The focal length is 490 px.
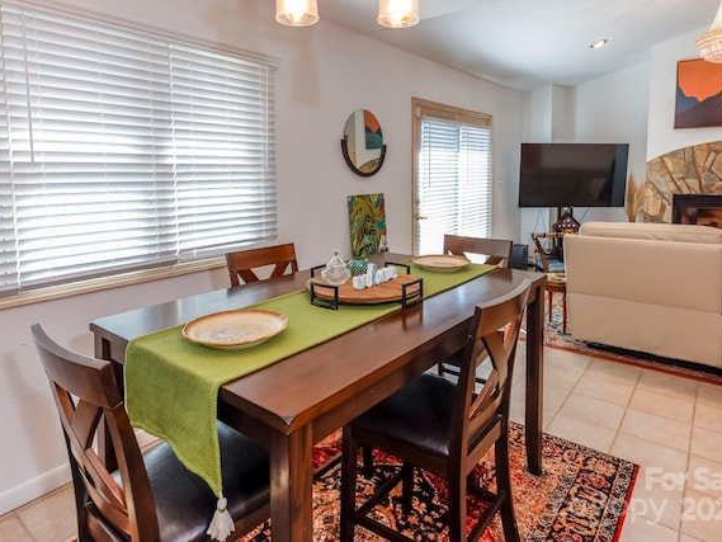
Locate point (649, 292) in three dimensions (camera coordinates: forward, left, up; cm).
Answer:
(307, -183, -14)

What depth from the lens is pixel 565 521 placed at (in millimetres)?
1864

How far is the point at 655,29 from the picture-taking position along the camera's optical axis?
4771 mm

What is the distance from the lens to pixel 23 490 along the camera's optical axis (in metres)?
2.04

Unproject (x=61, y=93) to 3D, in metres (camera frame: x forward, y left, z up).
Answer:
(2.03, 1.23, 0.73)

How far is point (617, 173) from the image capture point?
18.7 feet

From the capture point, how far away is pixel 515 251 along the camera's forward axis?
5.64 metres

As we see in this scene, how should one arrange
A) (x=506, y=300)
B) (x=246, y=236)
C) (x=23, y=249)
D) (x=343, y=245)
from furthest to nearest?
(x=343, y=245)
(x=246, y=236)
(x=23, y=249)
(x=506, y=300)

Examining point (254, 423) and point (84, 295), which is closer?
point (254, 423)

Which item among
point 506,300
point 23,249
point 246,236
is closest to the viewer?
point 506,300

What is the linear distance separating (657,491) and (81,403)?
2.16 metres

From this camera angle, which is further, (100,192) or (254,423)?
(100,192)

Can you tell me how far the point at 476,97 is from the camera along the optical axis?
5172 millimetres

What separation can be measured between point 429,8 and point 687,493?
9.37 feet

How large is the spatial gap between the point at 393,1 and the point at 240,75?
125 cm

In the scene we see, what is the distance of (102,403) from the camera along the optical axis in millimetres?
973

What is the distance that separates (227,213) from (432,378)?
1.56 m

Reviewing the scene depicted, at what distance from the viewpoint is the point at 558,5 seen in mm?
3666

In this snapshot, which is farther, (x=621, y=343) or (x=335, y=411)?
(x=621, y=343)

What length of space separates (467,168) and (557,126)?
6.28 ft

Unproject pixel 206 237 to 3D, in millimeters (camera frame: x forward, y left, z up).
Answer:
(2660, 836, 178)

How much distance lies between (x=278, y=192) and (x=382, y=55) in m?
1.55

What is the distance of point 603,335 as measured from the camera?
3.37 m
